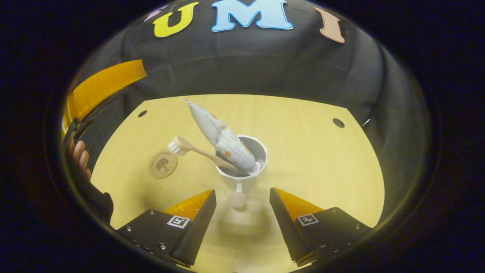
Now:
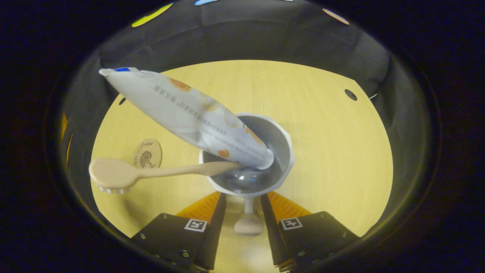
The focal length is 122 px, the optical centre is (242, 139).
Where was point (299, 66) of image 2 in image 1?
[294, 100]
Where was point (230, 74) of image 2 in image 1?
[237, 107]
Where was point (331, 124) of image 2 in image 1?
[314, 147]
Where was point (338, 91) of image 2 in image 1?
[326, 120]
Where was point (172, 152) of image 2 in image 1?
[186, 161]
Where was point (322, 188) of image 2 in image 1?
[304, 196]
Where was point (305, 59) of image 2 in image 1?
[301, 93]
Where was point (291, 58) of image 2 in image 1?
[289, 92]
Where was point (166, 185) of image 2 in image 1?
[176, 185]
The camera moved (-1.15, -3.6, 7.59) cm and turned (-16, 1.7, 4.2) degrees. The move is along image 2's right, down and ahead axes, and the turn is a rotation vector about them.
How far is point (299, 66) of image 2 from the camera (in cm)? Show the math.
Match in image 1: (294, 100)
Lens distortion: too large to triangulate
Depth by eye ~ 32.6 cm
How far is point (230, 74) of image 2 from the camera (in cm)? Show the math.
Match in image 1: (237, 107)
Lens distortion: too large to triangulate
Depth by eye ~ 30.2 cm
